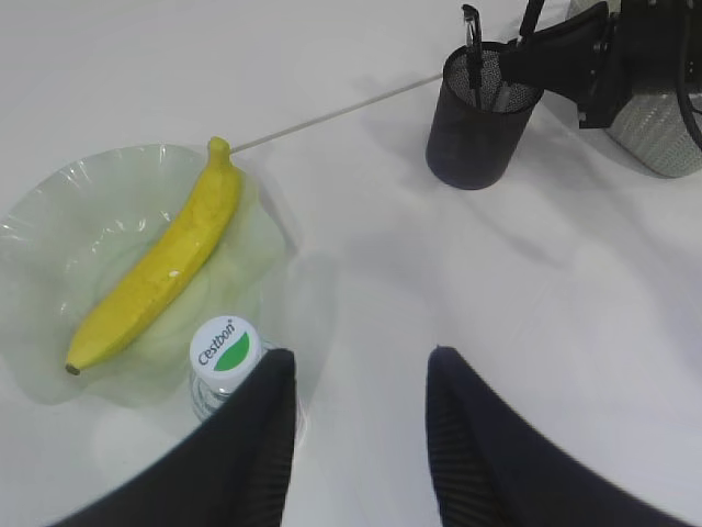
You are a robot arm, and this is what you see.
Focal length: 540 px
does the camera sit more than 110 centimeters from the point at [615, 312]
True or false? False
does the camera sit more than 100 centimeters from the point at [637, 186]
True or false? False
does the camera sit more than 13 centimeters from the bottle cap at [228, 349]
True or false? True
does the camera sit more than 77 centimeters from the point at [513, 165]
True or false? False
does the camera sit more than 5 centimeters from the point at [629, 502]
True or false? True
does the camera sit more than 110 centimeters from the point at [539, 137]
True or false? False
